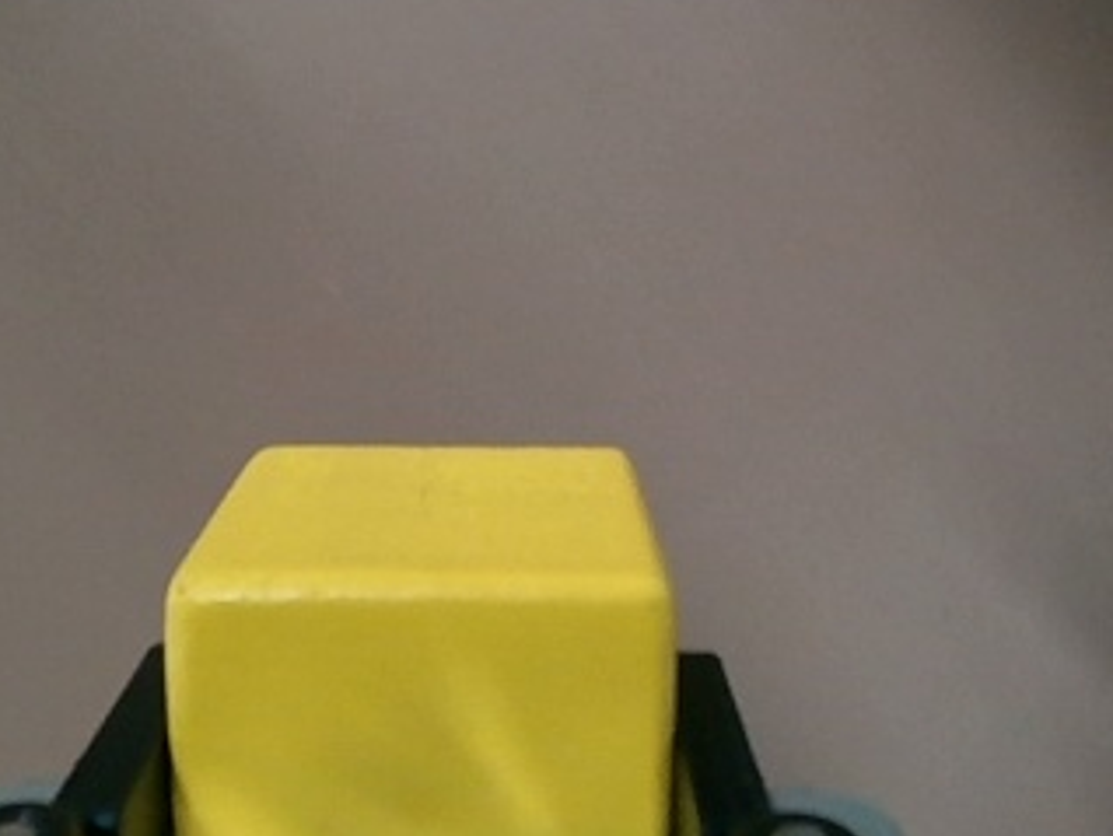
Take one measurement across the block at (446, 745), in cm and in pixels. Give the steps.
True size ≈ 5.0 cm
Edge pixels: (173, 745), (673, 745)
Size in pixels = 673 - 173 = 500 px
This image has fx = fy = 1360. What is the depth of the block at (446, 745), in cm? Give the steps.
Distance = focal length × true size / size in pixels = 1360 × 5.0 / 500 = 13.6 cm
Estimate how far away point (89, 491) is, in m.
0.606
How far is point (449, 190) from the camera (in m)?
0.595
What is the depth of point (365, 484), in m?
0.166
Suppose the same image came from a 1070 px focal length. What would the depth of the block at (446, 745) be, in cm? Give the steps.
Distance = focal length × true size / size in pixels = 1070 × 5.0 / 500 = 10.7 cm
